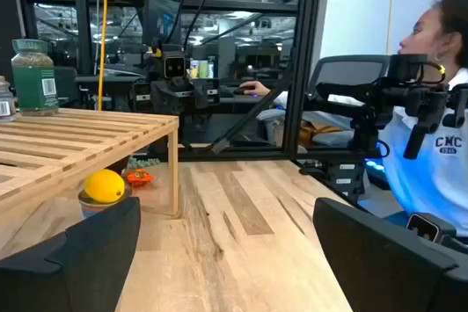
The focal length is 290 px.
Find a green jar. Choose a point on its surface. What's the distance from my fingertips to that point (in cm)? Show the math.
Where the fingertips would meet: at (220, 211), depth: about 11.0 cm
Green jar: at (33, 78), depth: about 40.8 cm
Forward = object depth - fingertip depth = 40.8 - 11.0 = 29.8 cm
Right of the fingertips: about -24.1 cm
Down from the fingertips: about -13.9 cm
Total distance = sqrt(forward^2 + right^2 + down^2) = sqrt(29.8^2 + (-24.1)^2 + (-13.9)^2) = 40.8 cm
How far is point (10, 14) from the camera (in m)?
3.008
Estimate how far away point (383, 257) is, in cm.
7.0
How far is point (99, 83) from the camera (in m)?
1.123
